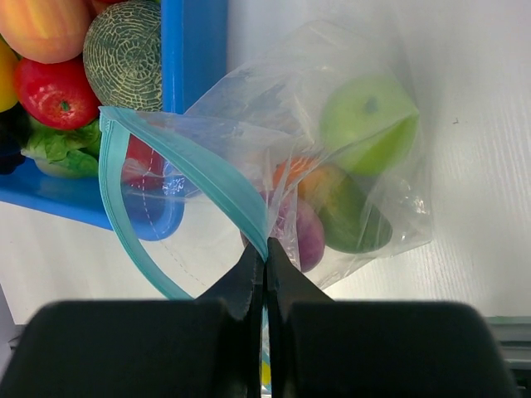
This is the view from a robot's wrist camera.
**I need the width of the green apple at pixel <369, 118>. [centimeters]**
8.3 cm

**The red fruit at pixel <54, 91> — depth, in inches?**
12.1 in

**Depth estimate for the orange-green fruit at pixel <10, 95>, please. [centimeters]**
33.1 cm

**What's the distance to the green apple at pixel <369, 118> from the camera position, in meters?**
0.271 m

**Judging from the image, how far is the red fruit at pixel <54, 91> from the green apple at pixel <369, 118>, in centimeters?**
29.3 cm

